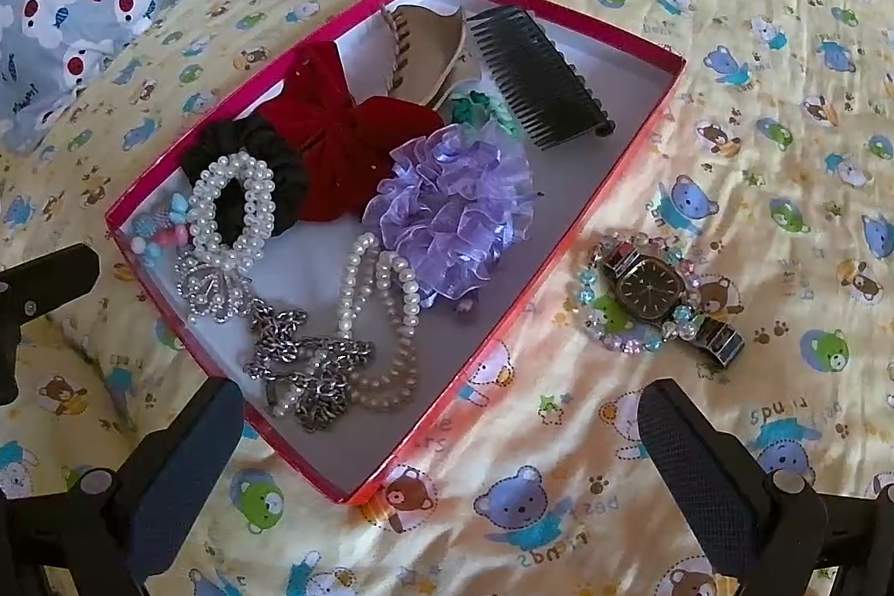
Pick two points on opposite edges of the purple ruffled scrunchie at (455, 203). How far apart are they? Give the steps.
True size ≈ 6.7 cm
Edges: (393, 250), (524, 153)
Size in pixels = √((524 − 393)² + (250 − 153)²) = 163 px
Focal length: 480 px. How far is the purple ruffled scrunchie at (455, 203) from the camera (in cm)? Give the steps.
Depth = focal length × true size / size in pixels = 480 × 6.7 / 163 = 19.7 cm
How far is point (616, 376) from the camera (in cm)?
18.6
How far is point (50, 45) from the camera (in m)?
0.326
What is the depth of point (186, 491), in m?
0.072
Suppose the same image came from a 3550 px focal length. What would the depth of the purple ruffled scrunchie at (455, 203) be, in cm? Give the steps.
Depth = focal length × true size / size in pixels = 3550 × 6.7 / 163 = 145.9 cm
